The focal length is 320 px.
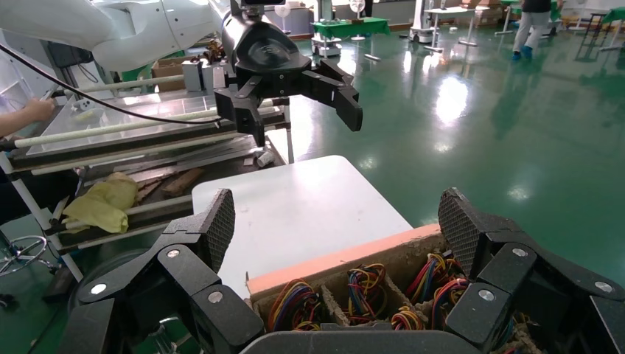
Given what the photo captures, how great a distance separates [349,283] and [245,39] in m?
0.324

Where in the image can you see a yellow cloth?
(104, 203)

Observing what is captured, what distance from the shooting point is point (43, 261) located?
168.9 cm

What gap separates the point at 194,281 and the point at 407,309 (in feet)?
1.237

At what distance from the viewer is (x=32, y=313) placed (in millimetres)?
1507

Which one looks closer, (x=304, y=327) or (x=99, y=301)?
(x=99, y=301)

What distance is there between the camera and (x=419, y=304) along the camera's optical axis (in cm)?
42.1

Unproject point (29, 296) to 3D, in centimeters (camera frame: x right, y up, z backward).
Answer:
(-142.6, -57.8, -159.4)

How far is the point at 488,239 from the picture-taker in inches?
4.20

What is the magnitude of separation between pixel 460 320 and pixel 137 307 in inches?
3.34

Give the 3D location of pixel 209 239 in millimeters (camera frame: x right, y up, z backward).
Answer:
(-38, -21, -115)

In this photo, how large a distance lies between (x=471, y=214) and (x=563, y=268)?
0.034 meters

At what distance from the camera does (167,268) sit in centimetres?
9.1

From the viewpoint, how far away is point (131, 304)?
8.8 cm

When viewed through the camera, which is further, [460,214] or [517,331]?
[517,331]

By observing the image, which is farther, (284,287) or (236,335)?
(284,287)

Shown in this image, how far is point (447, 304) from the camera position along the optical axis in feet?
1.356

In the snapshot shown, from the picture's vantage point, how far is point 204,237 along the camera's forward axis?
0.367 ft
